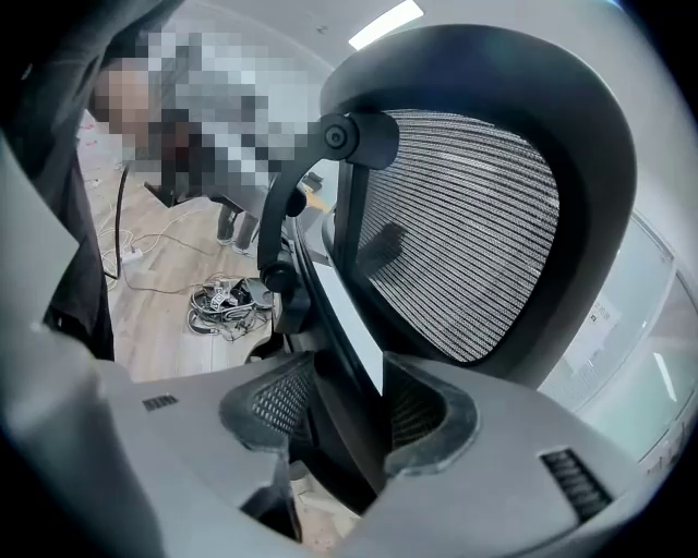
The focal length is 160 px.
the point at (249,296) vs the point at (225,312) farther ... The point at (249,296)
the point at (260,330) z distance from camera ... 1022 mm
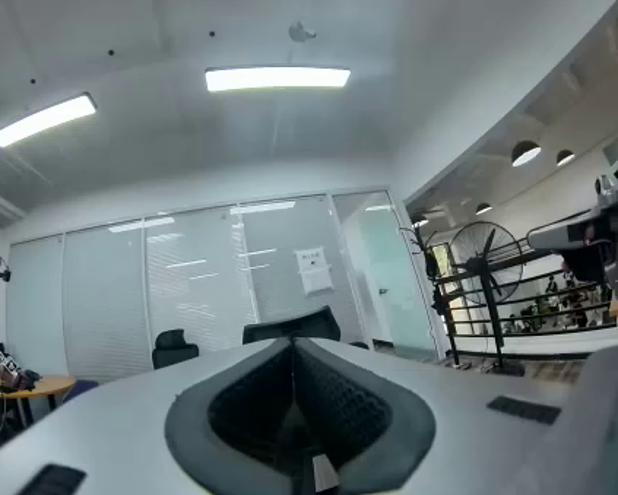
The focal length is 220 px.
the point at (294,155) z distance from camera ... 2572 mm
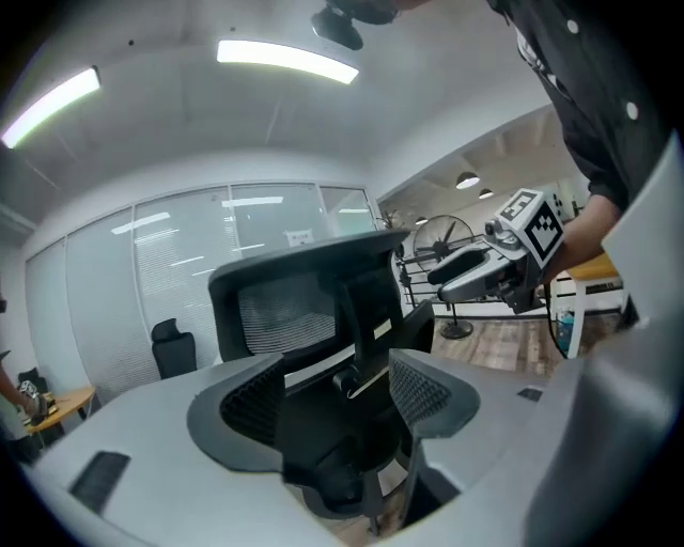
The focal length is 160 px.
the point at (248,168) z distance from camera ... 1460 mm
